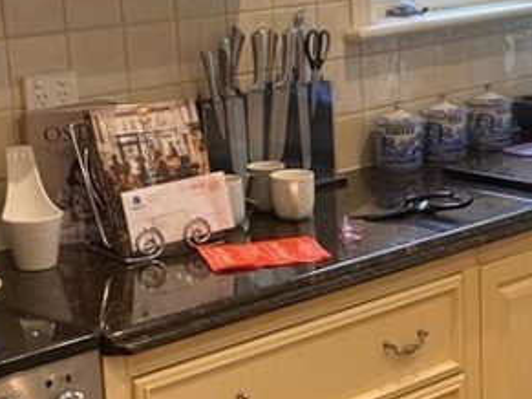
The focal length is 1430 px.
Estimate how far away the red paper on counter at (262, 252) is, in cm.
253.9
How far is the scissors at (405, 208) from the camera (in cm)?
287.6
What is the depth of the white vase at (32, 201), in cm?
251.4
